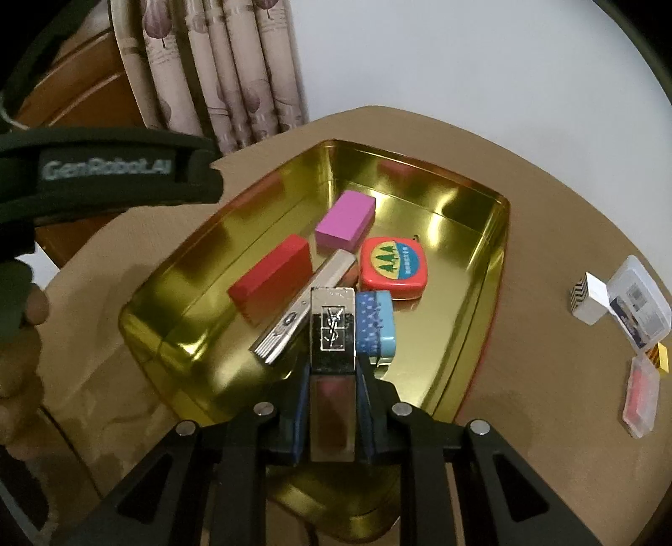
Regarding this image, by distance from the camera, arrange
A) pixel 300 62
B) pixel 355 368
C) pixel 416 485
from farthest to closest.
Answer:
pixel 300 62 > pixel 355 368 > pixel 416 485

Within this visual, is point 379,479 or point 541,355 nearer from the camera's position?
point 379,479

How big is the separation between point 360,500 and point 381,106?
66.1 centimetres

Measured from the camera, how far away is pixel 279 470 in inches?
4.53

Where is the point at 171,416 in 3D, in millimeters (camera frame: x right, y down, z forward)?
(-109, 95, 136)

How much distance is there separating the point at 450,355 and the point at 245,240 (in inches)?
7.34

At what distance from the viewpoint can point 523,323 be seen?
6.10 inches

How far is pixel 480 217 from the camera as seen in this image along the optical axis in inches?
7.95

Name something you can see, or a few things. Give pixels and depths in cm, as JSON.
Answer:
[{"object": "silver case", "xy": [303, 311], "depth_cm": 14.7}, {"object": "lip-gloss tube", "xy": [333, 366], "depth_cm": 10.5}]

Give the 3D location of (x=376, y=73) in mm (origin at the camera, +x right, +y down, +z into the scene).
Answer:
(109, -472, 436)

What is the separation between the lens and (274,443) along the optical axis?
0.208 ft

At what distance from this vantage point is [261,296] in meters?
0.165

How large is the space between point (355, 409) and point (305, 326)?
61 mm

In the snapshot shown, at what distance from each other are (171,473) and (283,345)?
0.314 ft

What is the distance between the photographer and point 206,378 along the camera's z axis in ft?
0.499

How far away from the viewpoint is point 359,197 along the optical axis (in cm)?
22.6

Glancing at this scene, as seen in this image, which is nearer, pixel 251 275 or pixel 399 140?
pixel 251 275

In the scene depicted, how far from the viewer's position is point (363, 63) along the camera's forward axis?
436 millimetres
